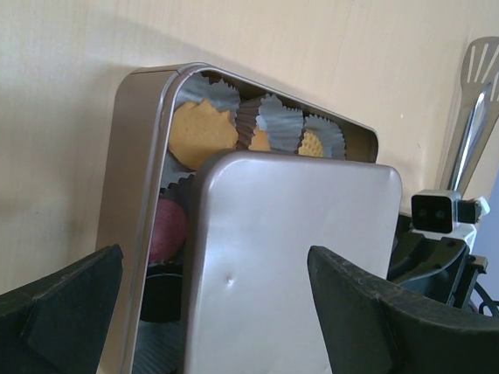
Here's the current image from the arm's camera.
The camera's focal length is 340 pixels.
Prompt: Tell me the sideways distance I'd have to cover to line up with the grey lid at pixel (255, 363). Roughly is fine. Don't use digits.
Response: right one inch

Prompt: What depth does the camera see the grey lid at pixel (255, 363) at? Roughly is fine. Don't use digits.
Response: eight inches

